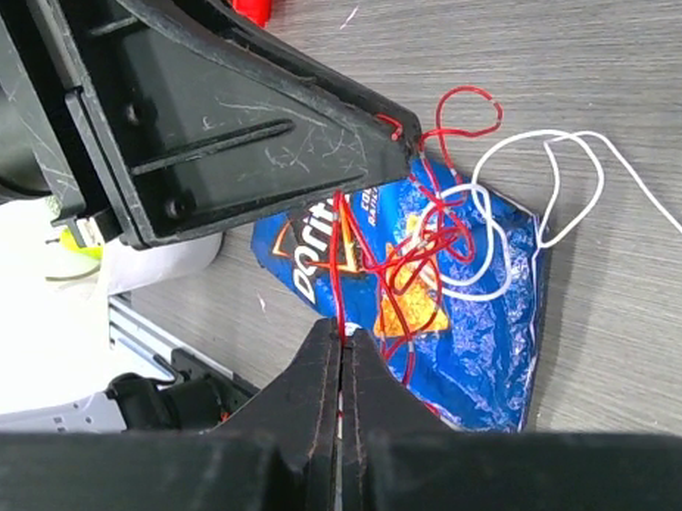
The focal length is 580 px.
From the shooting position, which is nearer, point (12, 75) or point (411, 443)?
point (411, 443)

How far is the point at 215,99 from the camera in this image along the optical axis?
0.167 meters

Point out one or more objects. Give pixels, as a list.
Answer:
- cables (427, 224)

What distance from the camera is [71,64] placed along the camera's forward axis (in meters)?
0.162

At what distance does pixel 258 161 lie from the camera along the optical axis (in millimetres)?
173

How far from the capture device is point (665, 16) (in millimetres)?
303

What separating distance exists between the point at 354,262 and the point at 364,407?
1.225 ft

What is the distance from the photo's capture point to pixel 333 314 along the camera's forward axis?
0.469 m

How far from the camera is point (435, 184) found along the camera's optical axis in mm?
397

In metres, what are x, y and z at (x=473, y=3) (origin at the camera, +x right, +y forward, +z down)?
(0.089, 0.384, -0.168)

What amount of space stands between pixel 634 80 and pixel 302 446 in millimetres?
323

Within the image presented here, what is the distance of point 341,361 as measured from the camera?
0.115 metres

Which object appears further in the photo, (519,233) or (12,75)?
(519,233)

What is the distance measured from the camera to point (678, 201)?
0.309 metres

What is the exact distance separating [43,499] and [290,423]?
0.052 m

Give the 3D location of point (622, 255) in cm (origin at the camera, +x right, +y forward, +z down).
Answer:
(16.6, 33.5, 0.0)

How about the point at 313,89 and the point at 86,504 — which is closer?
the point at 86,504

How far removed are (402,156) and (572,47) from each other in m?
0.232
